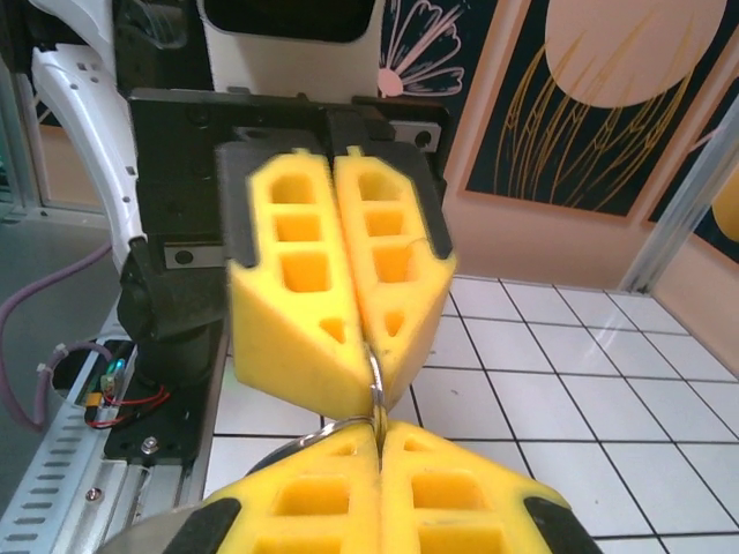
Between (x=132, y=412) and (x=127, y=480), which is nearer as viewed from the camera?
(x=127, y=480)

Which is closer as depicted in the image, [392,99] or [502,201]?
[392,99]

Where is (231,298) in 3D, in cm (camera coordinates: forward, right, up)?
(9.6, -2.9, -0.3)

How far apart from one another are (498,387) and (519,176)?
0.359 m

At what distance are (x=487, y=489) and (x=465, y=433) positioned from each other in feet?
1.386

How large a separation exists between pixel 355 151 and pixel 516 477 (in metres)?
0.086

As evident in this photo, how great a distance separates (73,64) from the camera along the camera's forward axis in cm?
35.9

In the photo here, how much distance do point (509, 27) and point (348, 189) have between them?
0.608m

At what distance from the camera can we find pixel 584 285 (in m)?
0.861

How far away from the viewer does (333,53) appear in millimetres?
131

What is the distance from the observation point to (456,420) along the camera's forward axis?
472mm

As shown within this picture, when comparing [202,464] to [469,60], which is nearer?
[202,464]

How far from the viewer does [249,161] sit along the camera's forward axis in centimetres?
11.1

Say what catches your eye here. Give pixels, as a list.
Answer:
- keyring (379, 388)

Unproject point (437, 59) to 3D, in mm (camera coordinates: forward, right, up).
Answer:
(607, 91, 298)

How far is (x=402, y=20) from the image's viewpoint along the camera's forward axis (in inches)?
22.64

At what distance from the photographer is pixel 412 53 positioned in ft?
1.962

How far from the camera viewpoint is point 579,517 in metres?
0.408
